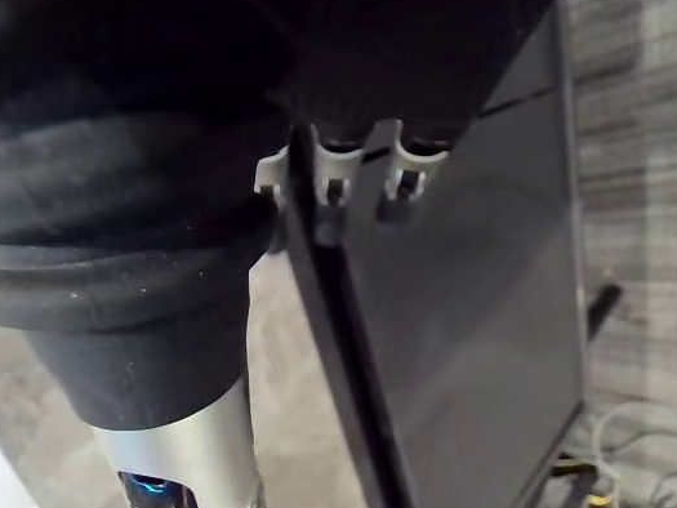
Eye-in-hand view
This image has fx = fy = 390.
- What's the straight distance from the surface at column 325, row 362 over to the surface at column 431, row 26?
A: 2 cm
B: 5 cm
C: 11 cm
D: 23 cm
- D
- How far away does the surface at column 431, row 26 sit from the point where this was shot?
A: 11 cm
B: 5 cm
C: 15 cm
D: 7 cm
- D
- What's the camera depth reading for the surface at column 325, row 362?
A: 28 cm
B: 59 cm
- A
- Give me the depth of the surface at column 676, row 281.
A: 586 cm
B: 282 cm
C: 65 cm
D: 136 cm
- C
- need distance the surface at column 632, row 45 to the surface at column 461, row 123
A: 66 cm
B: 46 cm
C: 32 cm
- A
